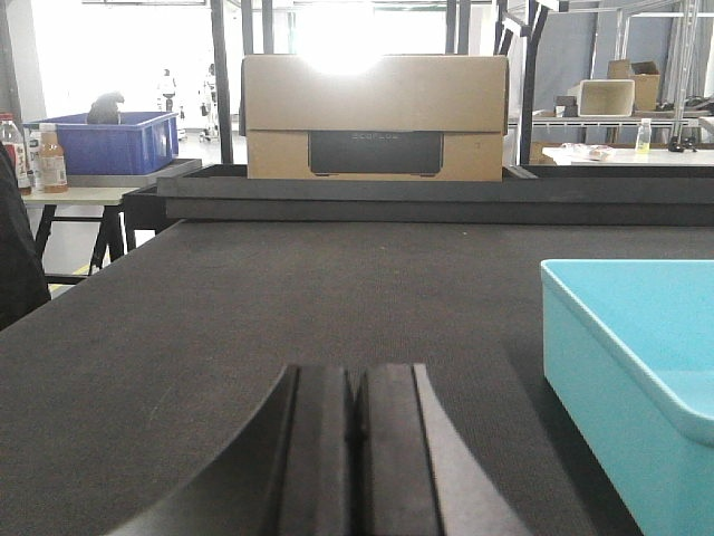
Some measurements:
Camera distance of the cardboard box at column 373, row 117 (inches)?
~38.4 in
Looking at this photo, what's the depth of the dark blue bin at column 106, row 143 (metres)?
~1.517 m
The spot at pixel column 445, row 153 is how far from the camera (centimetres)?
~98.6 cm
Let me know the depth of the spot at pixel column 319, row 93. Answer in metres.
~0.971 m
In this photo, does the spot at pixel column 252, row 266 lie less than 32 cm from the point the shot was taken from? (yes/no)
No
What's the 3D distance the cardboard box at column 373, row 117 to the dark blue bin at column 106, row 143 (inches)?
~35.0 in
